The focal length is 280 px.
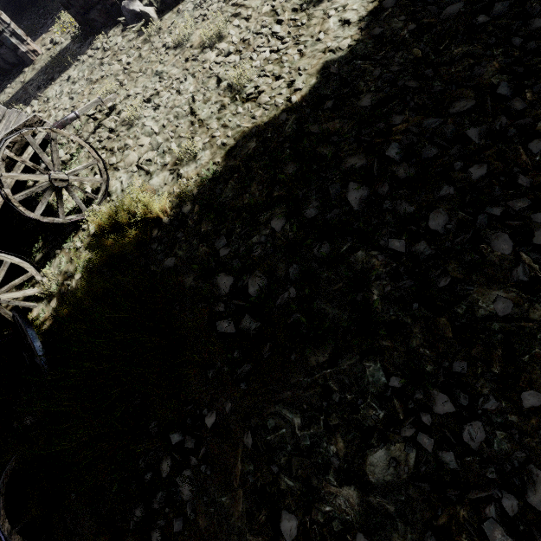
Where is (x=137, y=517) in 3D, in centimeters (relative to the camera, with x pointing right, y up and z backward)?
(-106, -197, -221)

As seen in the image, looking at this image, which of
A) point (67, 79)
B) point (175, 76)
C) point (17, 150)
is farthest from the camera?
point (67, 79)

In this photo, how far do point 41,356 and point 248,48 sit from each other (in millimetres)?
4738

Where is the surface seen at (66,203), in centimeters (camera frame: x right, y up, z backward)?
(-317, 104, -430)

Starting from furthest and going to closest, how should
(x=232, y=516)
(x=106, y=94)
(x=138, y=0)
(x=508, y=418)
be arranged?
(x=138, y=0) → (x=106, y=94) → (x=232, y=516) → (x=508, y=418)

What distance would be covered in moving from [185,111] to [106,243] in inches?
89.2

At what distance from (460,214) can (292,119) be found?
2.14 meters

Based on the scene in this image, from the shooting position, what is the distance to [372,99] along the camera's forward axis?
2989 millimetres

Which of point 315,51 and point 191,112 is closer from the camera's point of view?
point 315,51

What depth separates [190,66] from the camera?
4469 mm

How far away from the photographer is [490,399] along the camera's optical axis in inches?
71.1

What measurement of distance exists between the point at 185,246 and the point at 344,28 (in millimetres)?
3430

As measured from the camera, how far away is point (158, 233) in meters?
3.46

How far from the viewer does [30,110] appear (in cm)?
601

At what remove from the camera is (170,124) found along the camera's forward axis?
4.13 m

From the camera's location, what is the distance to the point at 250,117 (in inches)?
141

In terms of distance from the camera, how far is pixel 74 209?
4229 millimetres

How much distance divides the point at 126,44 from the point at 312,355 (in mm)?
6912

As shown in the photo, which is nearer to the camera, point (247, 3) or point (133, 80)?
point (247, 3)

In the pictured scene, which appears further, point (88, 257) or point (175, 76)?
point (175, 76)

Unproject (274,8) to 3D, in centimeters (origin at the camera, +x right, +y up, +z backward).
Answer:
(7, 401, -422)

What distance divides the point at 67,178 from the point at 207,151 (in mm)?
1866

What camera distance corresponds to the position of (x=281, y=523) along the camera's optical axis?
1.98 m
